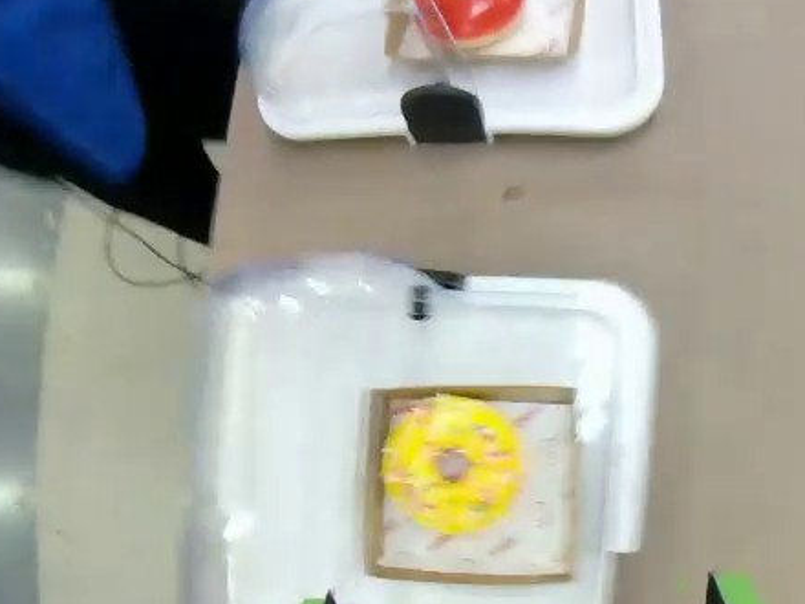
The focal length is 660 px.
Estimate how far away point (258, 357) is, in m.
0.47
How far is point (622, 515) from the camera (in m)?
0.43
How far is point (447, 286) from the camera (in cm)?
42.9
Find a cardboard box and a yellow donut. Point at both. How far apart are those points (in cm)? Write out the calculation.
Cardboard box: at (385, 398), depth: about 44.3 cm
Yellow donut: at (454, 451), depth: about 43.8 cm
Difference across the image: about 5.9 cm
Depth difference = 44.3 - 43.8 = 0.5 cm
Total distance = sqrt(difference across the image^2 + depth difference^2) = sqrt(5.9^2 + 0.5^2) = 5.9 cm
